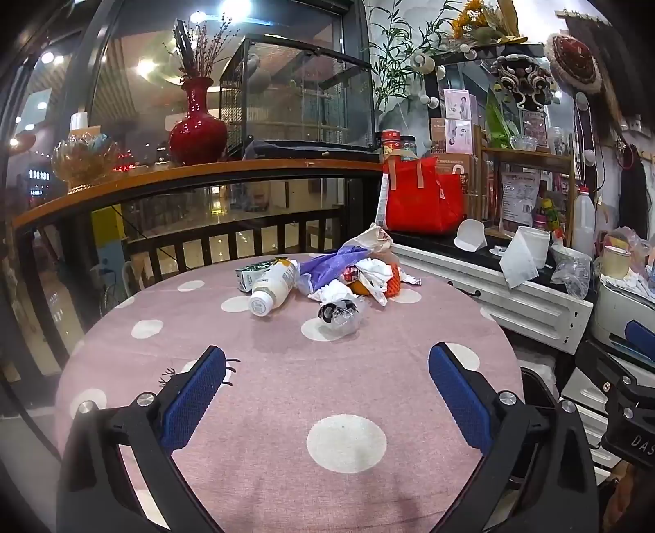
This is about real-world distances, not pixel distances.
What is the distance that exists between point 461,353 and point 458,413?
260 millimetres

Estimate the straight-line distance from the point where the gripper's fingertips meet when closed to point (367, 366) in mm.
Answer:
182

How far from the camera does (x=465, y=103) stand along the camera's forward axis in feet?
2.41

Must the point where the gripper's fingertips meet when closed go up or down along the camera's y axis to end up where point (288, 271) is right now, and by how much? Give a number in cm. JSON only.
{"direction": "up", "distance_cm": 4.2}

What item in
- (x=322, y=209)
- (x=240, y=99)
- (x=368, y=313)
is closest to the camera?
(x=368, y=313)

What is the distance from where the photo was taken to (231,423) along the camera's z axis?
20.4cm

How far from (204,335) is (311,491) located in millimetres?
283

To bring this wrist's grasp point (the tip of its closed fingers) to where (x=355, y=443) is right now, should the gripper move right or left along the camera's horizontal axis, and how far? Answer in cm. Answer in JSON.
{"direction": "right", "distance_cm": 2.4}

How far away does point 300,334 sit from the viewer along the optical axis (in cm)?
35.9

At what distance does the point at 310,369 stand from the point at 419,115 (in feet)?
4.15

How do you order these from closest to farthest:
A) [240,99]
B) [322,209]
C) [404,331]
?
[404,331] → [240,99] → [322,209]

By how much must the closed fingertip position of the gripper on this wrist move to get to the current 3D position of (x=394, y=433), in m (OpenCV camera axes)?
(0.061, 0.111, 0.064)

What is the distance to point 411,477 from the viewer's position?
0.15 m

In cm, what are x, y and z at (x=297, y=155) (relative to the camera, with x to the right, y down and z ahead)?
(-9.7, -38.0, 73.0)

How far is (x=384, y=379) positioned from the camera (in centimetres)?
26.6

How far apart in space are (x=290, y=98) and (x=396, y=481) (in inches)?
43.90

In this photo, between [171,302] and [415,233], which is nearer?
[171,302]

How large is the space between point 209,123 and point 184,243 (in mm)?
595

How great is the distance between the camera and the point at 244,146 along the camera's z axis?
2.168 ft

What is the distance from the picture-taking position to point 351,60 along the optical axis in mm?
776

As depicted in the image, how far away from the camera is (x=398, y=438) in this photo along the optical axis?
0.19 metres

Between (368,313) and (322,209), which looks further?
(322,209)

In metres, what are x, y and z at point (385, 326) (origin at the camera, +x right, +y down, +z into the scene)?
(0.088, 0.078, 0.372)

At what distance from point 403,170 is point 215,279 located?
2.258 feet

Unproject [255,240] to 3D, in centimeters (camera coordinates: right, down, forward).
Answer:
(-38.4, -18.3, 128.7)

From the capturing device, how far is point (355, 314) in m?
0.34

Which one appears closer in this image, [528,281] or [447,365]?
[447,365]
